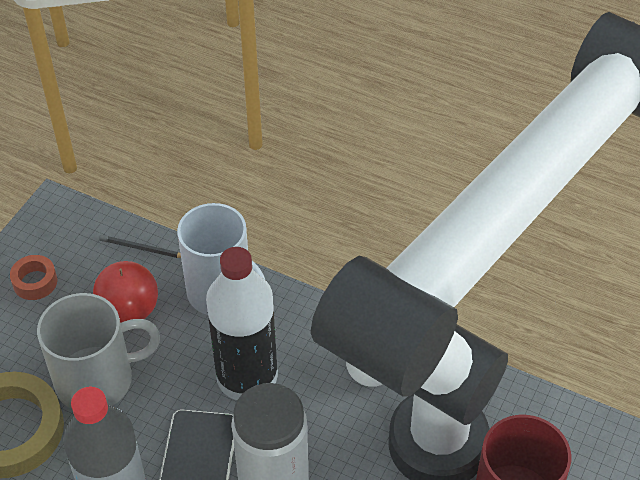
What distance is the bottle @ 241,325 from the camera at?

about 1.20 metres

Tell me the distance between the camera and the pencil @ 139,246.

about 1.43 metres

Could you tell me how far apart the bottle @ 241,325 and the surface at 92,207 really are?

about 0.36 metres

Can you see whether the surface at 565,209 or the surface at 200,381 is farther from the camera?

the surface at 565,209

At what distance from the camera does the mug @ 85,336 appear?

about 1.33 metres

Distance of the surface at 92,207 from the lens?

about 1.47 metres

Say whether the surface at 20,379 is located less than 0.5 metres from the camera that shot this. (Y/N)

N

